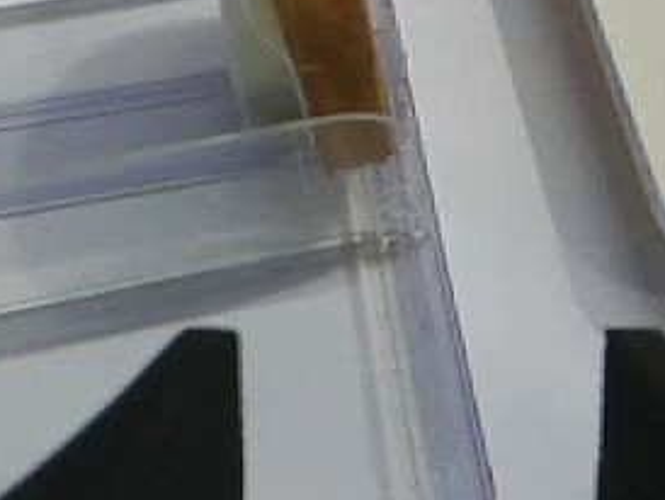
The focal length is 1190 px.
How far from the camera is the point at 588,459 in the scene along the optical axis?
28.6 centimetres

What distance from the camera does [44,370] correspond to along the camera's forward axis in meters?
0.314

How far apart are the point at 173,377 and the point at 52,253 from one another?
0.233 m

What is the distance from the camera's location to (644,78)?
33.4cm

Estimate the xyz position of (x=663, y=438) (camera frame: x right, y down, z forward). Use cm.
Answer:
(2.6, 1.5, 9.4)

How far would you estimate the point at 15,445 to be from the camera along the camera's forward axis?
0.305 meters

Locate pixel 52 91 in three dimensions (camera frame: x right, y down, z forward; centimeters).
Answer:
(-8.3, -4.7, 35.7)

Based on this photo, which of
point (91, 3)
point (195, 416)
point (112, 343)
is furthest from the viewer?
point (91, 3)

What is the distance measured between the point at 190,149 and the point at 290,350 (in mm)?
70

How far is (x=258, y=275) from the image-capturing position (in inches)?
12.61

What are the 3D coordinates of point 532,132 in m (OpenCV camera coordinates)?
(0.057, -0.033, 0.333)

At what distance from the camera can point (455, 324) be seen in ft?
1.004

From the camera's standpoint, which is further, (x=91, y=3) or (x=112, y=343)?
(x=91, y=3)

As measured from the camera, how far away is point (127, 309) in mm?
320

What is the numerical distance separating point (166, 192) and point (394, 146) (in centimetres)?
7.5

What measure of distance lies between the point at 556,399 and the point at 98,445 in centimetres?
21.4

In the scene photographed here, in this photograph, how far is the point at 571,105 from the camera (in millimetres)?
336

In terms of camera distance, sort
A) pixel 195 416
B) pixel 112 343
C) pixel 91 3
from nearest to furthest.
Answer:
1. pixel 195 416
2. pixel 112 343
3. pixel 91 3

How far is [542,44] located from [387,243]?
8.1 centimetres

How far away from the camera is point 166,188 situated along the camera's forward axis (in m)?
0.337

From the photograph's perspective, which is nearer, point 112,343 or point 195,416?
point 195,416

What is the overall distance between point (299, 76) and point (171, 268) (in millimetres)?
81
